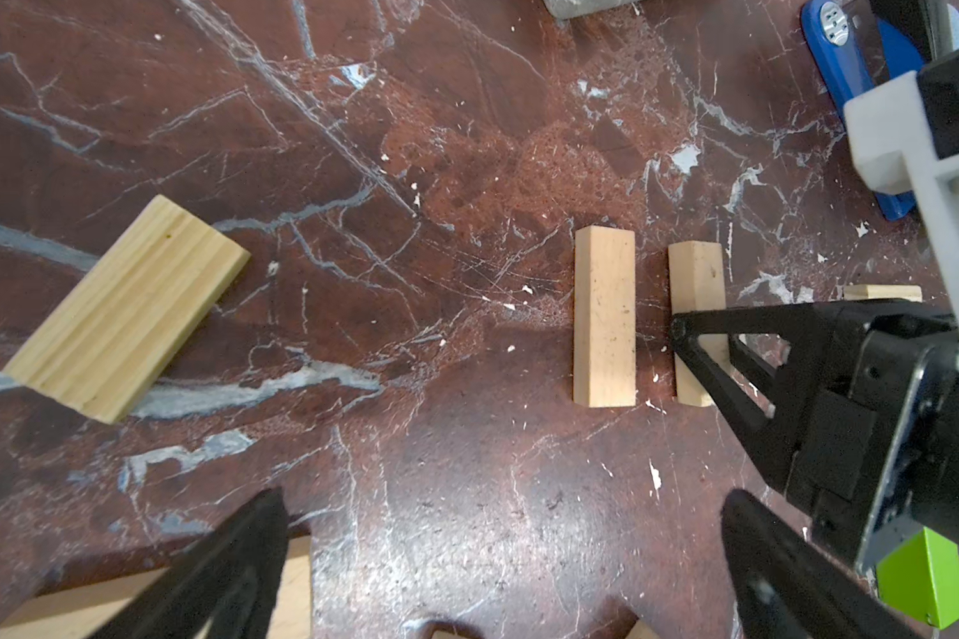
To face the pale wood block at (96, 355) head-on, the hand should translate one hundred twenty millimetres left and eleven millimetres up.
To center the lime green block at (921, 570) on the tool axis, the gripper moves two hundred thirty-eight millimetres right and one hundred sixty-four millimetres down.
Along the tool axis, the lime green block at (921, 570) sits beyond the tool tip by eighty-three millimetres.
